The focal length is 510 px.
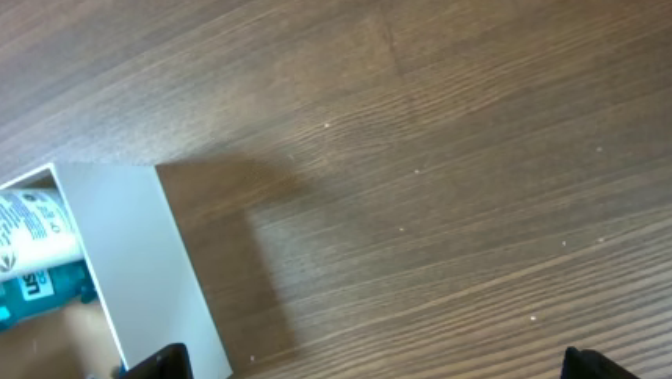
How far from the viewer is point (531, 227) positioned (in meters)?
0.35

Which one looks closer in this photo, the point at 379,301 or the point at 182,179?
the point at 379,301

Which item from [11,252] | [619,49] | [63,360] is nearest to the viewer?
[11,252]

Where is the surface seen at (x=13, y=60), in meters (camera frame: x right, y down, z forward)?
(-0.285, -0.115, 0.480)

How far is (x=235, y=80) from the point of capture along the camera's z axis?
1.370ft

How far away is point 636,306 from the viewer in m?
0.33

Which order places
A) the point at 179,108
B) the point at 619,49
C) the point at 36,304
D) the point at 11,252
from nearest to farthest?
the point at 11,252 < the point at 619,49 < the point at 36,304 < the point at 179,108

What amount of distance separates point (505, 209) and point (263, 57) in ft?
0.73

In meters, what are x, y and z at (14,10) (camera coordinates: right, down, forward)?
(-0.283, -0.160, 0.478)

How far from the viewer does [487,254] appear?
36.3 cm

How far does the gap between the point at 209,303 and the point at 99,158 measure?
15.7 cm

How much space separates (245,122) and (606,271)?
0.967 feet

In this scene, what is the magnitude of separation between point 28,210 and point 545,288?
341 millimetres

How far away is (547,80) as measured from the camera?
0.35 meters

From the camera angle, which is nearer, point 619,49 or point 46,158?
point 619,49

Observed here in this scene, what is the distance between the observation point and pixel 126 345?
333 millimetres

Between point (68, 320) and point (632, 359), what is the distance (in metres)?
0.46

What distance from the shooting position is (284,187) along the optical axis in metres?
0.41

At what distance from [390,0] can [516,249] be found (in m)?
0.21

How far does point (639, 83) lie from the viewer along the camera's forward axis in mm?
330

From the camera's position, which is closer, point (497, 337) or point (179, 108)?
point (497, 337)

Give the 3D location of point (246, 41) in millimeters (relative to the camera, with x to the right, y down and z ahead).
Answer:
(-70, -118, 414)

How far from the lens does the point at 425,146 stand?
14.73 inches
